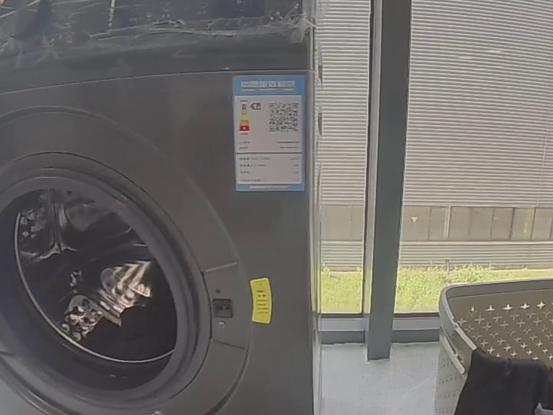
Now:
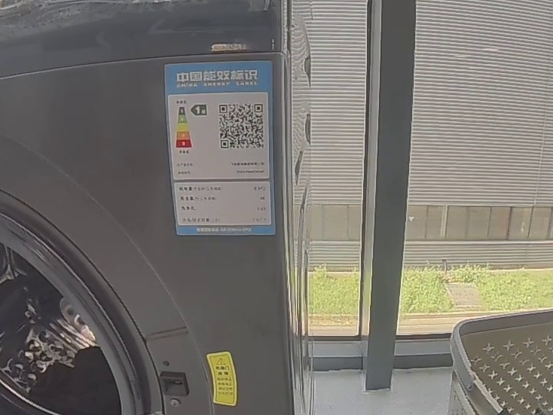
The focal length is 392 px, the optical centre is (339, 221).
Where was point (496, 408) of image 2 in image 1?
[472, 347]
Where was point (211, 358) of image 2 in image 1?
[254, 283]
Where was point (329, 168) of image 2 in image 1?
[335, 167]
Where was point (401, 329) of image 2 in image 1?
[399, 309]
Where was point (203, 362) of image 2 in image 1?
[247, 288]
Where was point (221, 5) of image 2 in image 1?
[272, 39]
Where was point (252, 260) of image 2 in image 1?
[287, 209]
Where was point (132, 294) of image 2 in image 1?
[197, 237]
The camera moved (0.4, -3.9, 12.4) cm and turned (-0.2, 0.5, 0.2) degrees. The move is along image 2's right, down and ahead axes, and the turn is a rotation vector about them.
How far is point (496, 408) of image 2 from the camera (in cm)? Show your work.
In image 1: (472, 347)
Lens distortion: too large to triangulate
Estimated depth: about 42.2 cm
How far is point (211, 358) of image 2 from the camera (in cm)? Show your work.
In image 1: (254, 283)
Lens distortion: too large to triangulate
Estimated depth: about 28.5 cm
